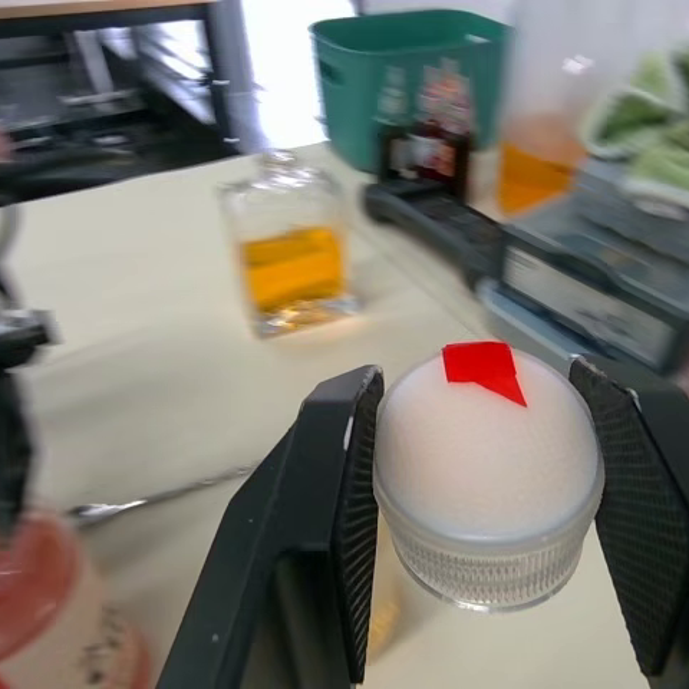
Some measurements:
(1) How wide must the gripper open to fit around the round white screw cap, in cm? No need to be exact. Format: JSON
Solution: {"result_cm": 3}
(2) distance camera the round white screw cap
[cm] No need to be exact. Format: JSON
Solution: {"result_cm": 8}
